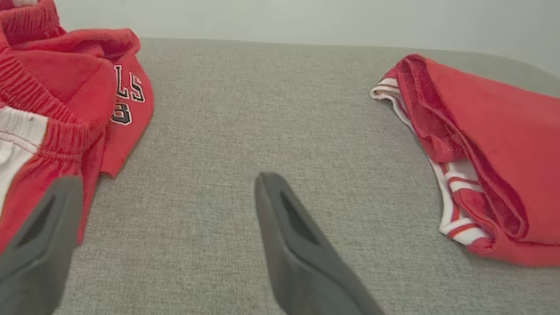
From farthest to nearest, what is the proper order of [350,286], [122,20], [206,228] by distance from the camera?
[122,20]
[206,228]
[350,286]

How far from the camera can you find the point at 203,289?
7.75 inches

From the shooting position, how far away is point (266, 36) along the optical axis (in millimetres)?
631

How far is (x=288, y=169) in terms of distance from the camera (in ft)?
0.90

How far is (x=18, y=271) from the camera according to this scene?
2.76 inches

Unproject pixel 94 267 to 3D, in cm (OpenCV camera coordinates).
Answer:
(-8.8, 5.3, 19.3)

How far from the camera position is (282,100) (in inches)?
13.46

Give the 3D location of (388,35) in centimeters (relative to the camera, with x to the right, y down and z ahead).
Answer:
(14.5, -17.0, 65.3)

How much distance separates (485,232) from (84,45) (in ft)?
0.85

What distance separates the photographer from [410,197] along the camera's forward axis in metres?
0.27

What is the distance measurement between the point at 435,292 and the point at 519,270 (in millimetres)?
50

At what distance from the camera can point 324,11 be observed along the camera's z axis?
62.3cm

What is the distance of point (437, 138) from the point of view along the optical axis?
0.984 feet

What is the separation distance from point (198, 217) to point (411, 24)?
52.0 centimetres

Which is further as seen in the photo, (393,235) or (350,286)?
(393,235)

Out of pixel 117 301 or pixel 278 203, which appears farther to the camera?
pixel 117 301

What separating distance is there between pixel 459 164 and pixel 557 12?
0.50 metres

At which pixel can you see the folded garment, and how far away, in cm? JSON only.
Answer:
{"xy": [557, 178], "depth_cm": 26.1}
